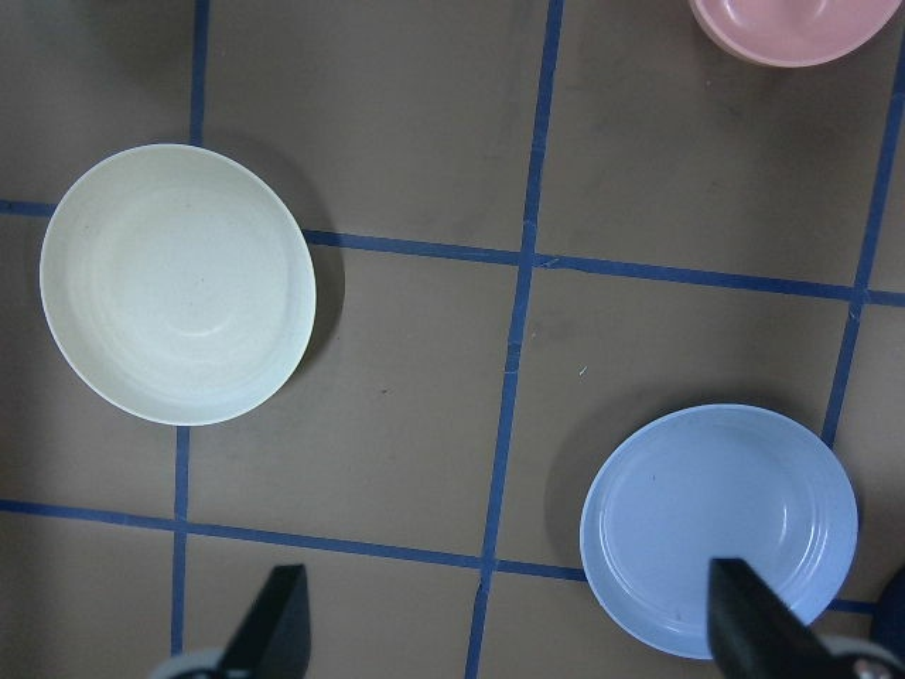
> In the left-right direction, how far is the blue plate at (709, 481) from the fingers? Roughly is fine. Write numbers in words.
Eighteen centimetres right
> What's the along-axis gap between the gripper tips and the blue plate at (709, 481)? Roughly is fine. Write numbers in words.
Thirty-three centimetres
